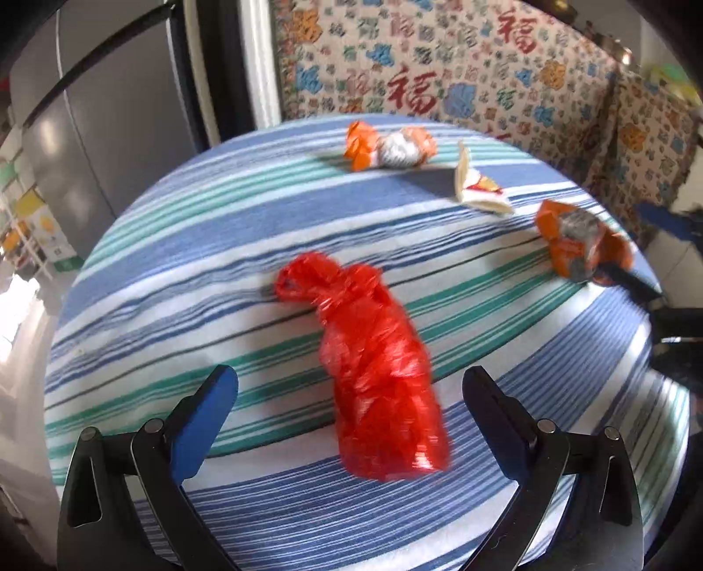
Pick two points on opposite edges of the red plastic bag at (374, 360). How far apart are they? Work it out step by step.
Physical size ≈ 3.3 cm
Endpoints: (333, 377), (421, 342)
Apparent size = sqrt((421 - 333)^2 + (377 - 342)^2) = 95 px
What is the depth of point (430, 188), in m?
0.230
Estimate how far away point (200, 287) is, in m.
0.153
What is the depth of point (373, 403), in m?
0.081
